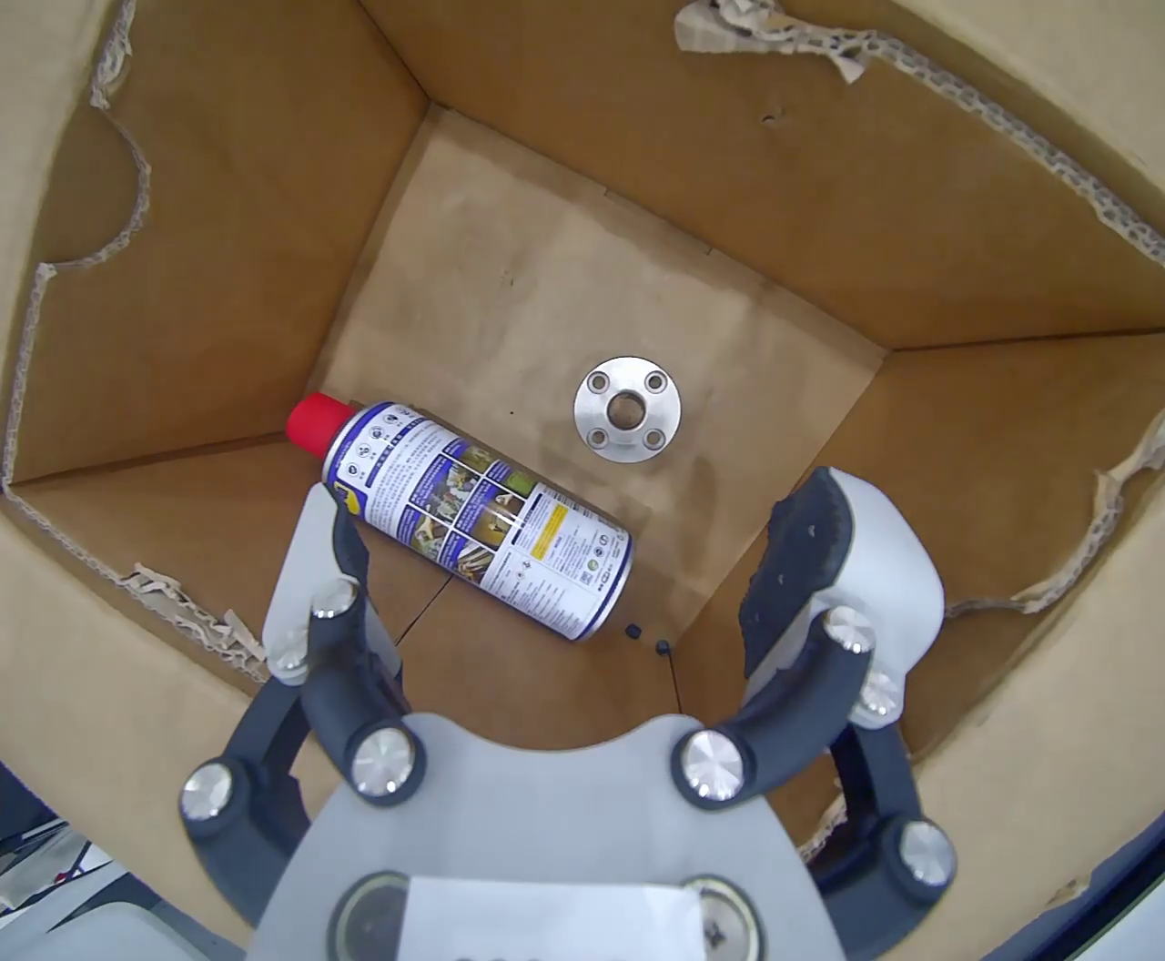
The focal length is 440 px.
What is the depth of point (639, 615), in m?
0.28
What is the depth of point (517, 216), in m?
0.24
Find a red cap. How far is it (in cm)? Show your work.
Location: (317, 419)
Opposite edges: (300, 446), (332, 397)
Size in the image = √((332 - 300)² + (446 - 397)²) = 59 px
True size ≈ 3.1 cm
Distance from the camera = focal length · true size / size in the image = 440 · 3.1 / 59 = 23.1 cm
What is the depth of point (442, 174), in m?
0.24
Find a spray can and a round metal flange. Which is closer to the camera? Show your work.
Spray can: pixel (439, 491), depth ≈ 21.0 cm
Round metal flange: pixel (629, 401), depth ≈ 24.6 cm
Depths: 21.0 < 24.6
Answer: spray can
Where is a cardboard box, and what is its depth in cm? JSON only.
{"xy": [863, 278], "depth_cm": 17.5}
